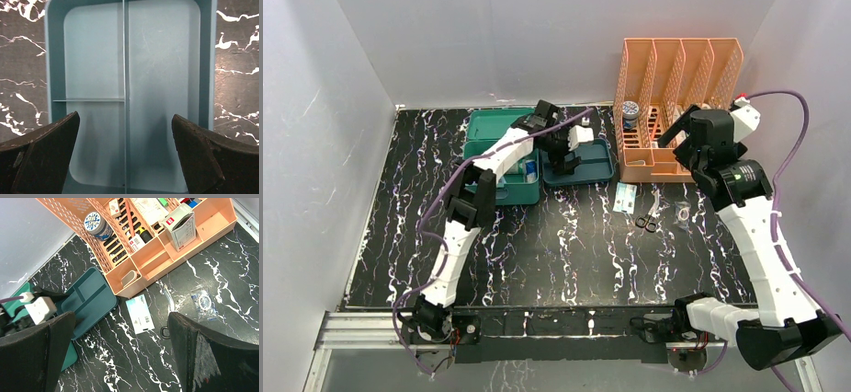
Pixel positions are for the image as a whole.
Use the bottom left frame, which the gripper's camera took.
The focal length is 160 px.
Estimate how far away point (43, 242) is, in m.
0.590
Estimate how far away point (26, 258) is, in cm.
61.3
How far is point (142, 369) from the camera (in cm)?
43.7
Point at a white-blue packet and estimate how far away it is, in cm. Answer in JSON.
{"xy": [139, 313], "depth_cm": 45.5}
